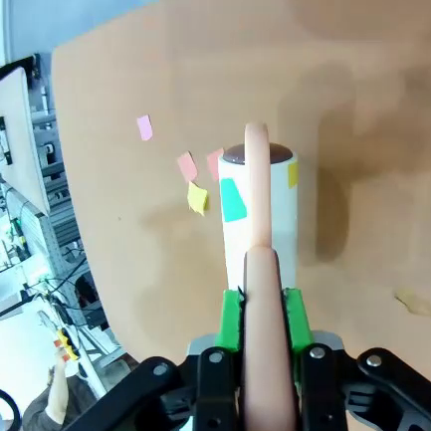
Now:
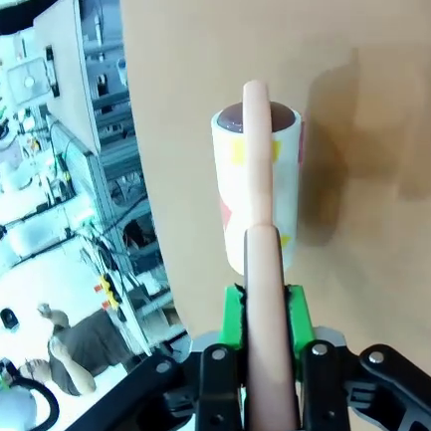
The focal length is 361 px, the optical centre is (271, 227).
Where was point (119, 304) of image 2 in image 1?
[78, 357]
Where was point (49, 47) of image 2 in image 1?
[1, 117]
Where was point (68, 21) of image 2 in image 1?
[17, 93]
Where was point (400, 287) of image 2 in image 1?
[203, 243]
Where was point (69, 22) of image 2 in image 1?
[17, 94]
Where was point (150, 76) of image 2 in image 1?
[73, 140]
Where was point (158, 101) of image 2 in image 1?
[79, 157]
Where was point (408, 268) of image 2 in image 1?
[202, 229]
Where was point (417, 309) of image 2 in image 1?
[215, 255]
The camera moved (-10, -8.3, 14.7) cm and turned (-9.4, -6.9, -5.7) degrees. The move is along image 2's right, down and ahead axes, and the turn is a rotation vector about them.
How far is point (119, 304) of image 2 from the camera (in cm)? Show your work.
Same point in image 1: (78, 357)
Lens distortion: too large to triangulate
Depth by eye ≈ 166.2 cm
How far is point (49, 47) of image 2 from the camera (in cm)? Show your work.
Same point in image 1: (1, 117)
Lens distortion: too large to triangulate
Depth by eye ≈ 129.4 cm
